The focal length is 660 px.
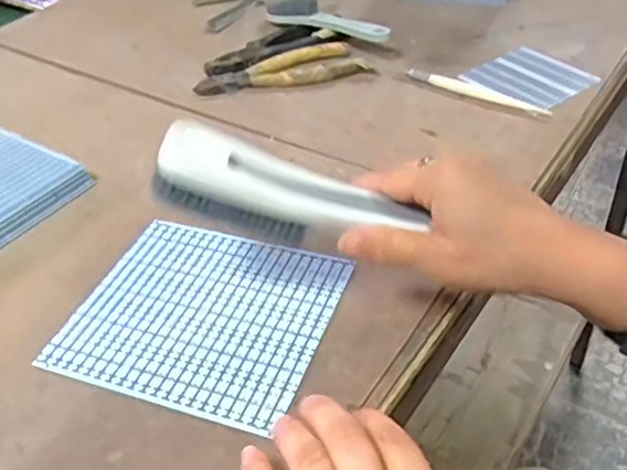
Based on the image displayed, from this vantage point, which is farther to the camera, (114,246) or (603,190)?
(603,190)

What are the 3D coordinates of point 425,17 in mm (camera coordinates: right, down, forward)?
(120, -234, 714)

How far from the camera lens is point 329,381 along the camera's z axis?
0.366 metres

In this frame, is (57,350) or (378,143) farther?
(378,143)

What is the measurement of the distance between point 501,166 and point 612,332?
18.3 centimetres

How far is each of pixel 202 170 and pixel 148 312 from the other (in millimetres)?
115

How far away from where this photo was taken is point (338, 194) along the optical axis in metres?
0.374

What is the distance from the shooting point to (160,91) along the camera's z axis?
0.636 metres

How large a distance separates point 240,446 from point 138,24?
0.564 metres

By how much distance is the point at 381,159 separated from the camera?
0.522 metres

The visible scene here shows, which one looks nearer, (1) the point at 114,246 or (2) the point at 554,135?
(1) the point at 114,246

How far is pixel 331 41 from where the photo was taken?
2.183 ft

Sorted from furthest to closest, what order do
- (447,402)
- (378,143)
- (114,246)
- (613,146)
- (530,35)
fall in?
(613,146) → (447,402) → (530,35) → (378,143) → (114,246)

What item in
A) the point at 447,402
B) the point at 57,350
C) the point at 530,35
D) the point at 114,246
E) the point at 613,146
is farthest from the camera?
the point at 613,146

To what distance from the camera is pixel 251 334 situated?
0.394 metres

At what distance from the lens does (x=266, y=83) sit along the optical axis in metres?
0.624

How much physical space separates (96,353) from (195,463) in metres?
0.100

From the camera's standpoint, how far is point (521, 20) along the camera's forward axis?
70.9 cm

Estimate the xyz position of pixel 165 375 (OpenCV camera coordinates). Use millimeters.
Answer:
(-84, 79, 374)

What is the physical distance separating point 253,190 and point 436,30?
421 millimetres

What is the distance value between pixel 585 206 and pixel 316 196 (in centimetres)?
146.3

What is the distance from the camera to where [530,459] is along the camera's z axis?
1.138 m

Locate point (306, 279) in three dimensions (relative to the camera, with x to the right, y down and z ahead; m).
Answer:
(-0.005, 0.029, 0.426)
